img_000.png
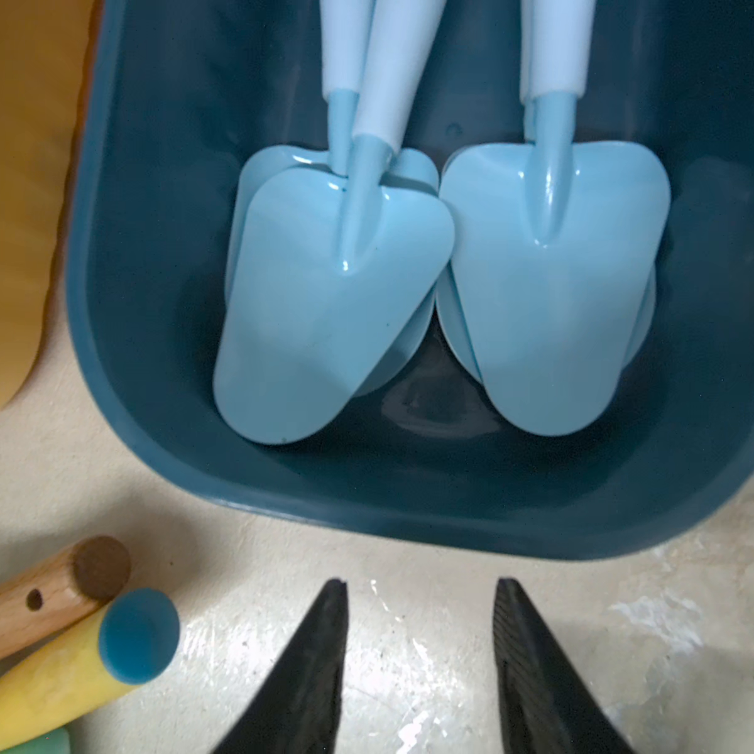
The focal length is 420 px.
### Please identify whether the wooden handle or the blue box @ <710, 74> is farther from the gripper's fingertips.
the blue box

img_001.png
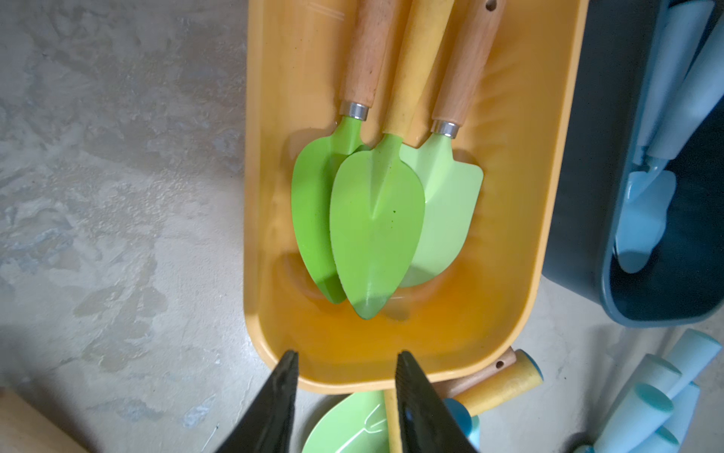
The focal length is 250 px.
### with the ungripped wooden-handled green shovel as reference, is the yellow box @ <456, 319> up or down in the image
down

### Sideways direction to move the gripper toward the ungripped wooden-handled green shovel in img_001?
right

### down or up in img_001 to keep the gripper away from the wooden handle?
down

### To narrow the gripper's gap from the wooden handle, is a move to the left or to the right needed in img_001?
right

